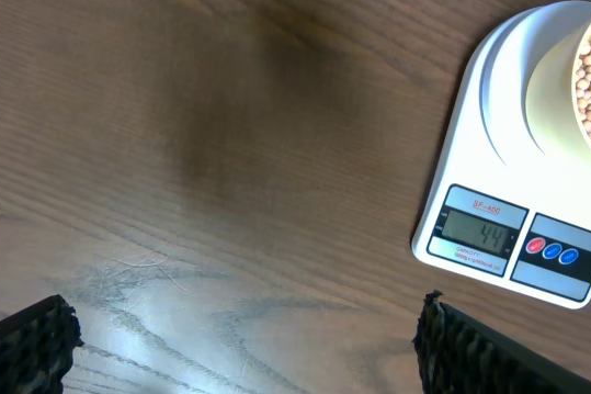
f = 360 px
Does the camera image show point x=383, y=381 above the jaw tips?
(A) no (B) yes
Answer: (A)
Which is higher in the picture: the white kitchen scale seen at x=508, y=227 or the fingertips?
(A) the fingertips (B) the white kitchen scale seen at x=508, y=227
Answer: (B)
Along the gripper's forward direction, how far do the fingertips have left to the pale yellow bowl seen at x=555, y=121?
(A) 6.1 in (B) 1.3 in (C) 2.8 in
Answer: (A)
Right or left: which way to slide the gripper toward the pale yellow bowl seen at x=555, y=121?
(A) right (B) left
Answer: (A)
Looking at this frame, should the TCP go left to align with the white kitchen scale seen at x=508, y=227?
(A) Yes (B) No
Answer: (B)
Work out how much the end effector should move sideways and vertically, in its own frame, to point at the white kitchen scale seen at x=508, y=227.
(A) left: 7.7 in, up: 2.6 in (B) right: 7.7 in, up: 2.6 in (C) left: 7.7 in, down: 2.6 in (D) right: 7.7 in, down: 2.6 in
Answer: (D)
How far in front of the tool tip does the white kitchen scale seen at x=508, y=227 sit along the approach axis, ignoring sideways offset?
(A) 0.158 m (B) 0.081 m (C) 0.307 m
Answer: (A)
